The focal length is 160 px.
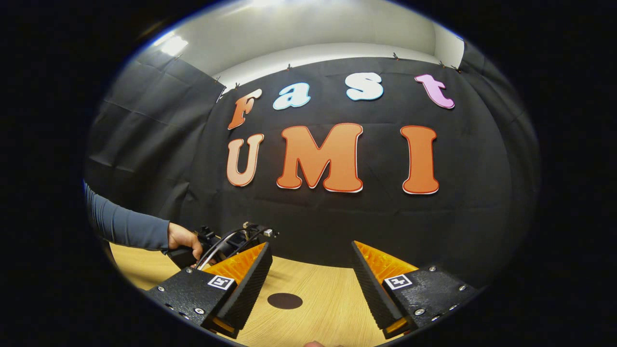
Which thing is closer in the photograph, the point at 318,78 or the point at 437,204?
the point at 437,204

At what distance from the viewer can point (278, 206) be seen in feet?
2.143

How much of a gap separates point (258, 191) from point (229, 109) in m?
0.821

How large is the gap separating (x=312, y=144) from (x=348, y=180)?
0.712 feet

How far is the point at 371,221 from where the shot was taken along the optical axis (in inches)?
19.30

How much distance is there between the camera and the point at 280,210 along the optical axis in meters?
0.648

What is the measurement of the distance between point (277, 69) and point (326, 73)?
1.553 ft

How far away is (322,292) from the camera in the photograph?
0.322 m

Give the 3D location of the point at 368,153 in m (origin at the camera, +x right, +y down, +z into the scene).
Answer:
(0.208, -0.101, 0.521)

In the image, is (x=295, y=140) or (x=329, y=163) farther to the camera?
(x=295, y=140)

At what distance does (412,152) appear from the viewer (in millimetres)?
453

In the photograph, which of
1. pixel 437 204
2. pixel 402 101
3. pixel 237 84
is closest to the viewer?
pixel 437 204

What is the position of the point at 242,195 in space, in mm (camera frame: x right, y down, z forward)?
(-355, 101, 753)

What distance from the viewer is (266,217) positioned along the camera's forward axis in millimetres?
673

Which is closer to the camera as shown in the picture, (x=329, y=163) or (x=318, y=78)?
(x=329, y=163)

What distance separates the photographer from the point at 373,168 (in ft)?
1.667

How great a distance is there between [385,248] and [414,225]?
0.454 feet

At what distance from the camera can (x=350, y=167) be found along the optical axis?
54.0 cm

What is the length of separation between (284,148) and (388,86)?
592 millimetres

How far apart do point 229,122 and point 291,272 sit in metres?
1.084

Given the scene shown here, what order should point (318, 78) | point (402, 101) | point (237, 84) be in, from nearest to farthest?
point (402, 101)
point (318, 78)
point (237, 84)

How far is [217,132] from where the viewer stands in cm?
94.5

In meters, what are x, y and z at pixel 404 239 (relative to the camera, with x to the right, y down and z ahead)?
(0.330, 0.244, 0.428)
